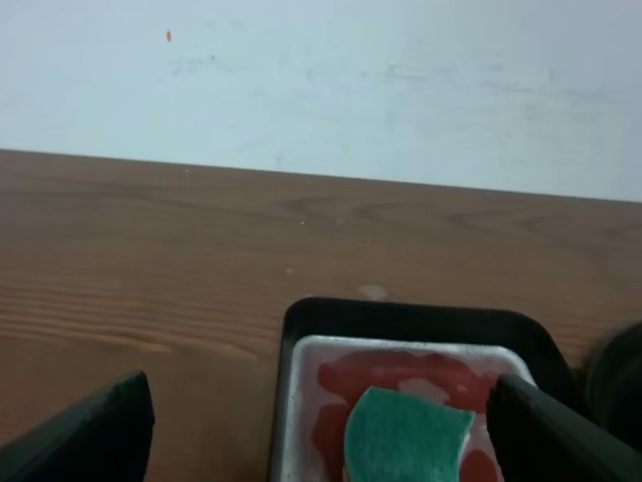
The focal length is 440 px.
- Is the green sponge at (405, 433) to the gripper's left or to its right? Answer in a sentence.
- The green sponge at (405, 433) lies to the gripper's right.
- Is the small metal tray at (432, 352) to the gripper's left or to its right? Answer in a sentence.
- The small metal tray at (432, 352) lies to the gripper's right.
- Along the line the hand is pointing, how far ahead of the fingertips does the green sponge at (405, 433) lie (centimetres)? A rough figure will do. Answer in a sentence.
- The forward distance from the fingertips along the gripper's pointing direction to the green sponge at (405, 433) is 10 cm.
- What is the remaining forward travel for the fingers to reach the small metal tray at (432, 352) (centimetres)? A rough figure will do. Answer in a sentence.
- Moving straight along its axis, the tool tip reaches the level of the small metal tray at (432, 352) after 18 cm.
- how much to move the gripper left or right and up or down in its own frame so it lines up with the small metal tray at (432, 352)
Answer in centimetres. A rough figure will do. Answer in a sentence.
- To center the small metal tray at (432, 352) on the tool axis, the gripper moves 8 cm to the right and 14 cm down.
